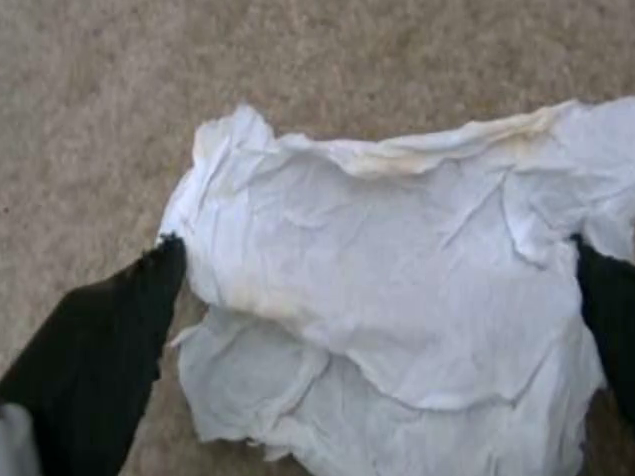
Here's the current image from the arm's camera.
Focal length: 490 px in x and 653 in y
| point <93, 310> distance from lens | 9.3 centimetres. |
| camera depth of point <254, 399> | 12.8 centimetres. |
| the tissue near <410, 320> depth from viewpoint | 11.4 centimetres. |
